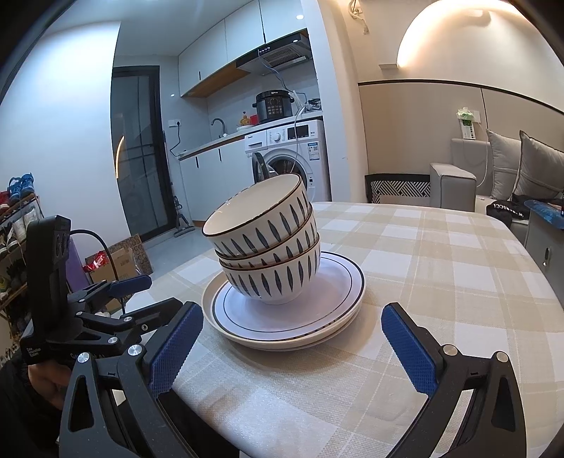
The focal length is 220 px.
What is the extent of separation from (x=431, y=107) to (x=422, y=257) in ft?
5.035

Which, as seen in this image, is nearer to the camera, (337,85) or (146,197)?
(337,85)

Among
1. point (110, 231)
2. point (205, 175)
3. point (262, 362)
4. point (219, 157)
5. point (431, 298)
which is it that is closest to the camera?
point (262, 362)

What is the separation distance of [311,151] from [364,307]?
1.172 metres

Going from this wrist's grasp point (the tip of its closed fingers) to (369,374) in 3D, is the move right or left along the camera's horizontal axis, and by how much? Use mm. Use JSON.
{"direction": "right", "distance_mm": 67}

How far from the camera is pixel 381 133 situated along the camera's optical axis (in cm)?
143.2

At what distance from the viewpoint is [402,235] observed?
0.414 meters

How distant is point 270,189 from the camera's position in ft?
0.767

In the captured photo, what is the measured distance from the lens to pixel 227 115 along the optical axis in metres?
2.124

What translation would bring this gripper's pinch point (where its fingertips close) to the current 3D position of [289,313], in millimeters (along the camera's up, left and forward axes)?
(-38, 4, 94)

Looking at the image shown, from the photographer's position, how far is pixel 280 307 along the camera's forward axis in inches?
9.28

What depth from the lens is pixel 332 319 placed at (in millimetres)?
186

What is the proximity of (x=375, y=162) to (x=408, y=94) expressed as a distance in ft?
2.152

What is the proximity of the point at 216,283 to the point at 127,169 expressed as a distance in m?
2.251

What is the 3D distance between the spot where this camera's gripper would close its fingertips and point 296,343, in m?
0.062

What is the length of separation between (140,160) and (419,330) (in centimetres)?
252.2

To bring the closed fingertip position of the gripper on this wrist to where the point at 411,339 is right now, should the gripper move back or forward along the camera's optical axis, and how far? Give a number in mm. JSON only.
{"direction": "back", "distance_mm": 55}

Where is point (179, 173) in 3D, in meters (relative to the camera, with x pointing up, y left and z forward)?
(0.815, 1.300, 2.156)

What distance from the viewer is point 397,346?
8.6 cm

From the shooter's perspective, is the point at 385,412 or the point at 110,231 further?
the point at 110,231

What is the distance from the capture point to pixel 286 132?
1.254 m

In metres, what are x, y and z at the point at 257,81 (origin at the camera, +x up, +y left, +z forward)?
(1.693, 0.360, 1.773)

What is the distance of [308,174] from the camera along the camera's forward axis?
1.304 metres

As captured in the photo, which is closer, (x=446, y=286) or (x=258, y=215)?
(x=258, y=215)

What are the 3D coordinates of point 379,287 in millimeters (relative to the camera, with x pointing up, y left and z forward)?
(-59, -118, 271)

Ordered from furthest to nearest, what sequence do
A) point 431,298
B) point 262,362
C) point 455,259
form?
1. point 455,259
2. point 431,298
3. point 262,362

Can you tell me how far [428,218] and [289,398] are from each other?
0.534 meters
